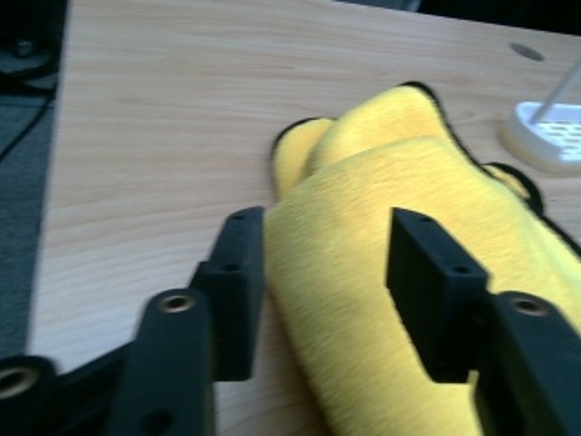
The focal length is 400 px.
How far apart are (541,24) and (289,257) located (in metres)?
1.661

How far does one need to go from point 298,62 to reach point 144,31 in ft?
0.446

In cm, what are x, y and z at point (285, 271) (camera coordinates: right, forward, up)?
(-0.2, 16.0, -2.2)

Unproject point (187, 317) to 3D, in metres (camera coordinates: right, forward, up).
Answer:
(-0.017, 0.063, -0.016)

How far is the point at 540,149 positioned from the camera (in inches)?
12.55

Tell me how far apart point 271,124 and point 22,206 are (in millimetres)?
977

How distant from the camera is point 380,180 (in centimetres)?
16.0

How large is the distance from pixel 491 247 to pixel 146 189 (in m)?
0.176

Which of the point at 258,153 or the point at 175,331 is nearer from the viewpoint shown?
the point at 175,331

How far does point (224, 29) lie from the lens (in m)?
0.371

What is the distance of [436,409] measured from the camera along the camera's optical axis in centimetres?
10.7

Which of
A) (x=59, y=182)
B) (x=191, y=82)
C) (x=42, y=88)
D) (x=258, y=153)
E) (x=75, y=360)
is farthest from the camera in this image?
(x=42, y=88)

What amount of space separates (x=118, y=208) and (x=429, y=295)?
178 millimetres

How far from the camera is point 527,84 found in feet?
1.492

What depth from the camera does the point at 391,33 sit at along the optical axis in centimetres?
46.4

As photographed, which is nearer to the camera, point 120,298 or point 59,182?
point 120,298

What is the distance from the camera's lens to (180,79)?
301 millimetres

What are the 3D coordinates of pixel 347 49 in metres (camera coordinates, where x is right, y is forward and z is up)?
(0.059, 0.404, 0.172)

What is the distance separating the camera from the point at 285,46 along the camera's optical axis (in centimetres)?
37.6

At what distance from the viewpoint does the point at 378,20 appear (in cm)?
48.3

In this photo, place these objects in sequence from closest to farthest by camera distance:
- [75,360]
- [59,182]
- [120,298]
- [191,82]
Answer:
[75,360] → [120,298] → [59,182] → [191,82]

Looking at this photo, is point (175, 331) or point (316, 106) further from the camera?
point (316, 106)

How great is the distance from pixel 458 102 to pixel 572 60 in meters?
0.321
